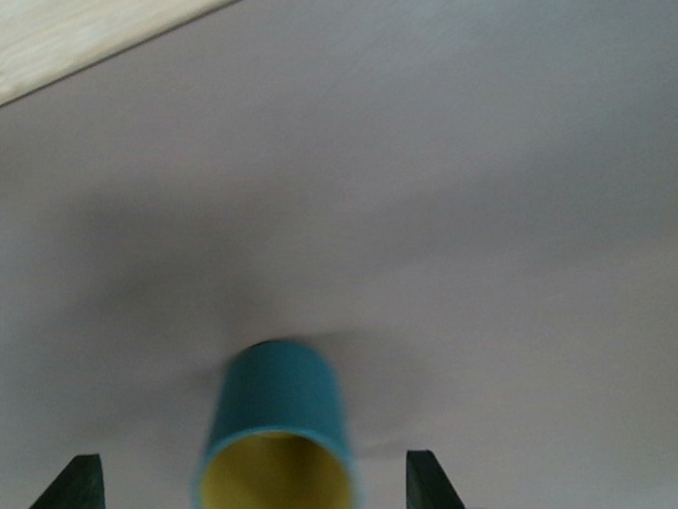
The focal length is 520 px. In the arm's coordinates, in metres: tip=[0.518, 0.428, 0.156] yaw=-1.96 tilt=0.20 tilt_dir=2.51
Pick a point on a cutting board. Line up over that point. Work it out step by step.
Cutting board: at (15, 21)
Spot straight below the gripper: (281, 295)
Offset right in the picture: about -0.125 m
Offset up in the picture: about 0.149 m
Picture right, in the arm's axes = (cos(yaw), sin(yaw)) = (cos(-1.96), sin(-1.96)) = (-0.379, -0.925)
Picture up, in the arm's axes = (-sin(yaw), cos(yaw)) = (0.925, -0.379)
Move = offset right * picture right + offset up * picture up = -0.125 * (-0.379, -0.925) + 0.149 * (0.925, -0.379) = (0.185, 0.059) m
Goal = tip + move = (0.518, 0.428) + (0.185, 0.059) = (0.703, 0.487) m
Distance to move = sqrt(0.185^2 + 0.059^2) = 0.194 m
Lined up before moving (within 0.02 m)? 0.194 >= 0.02, so no
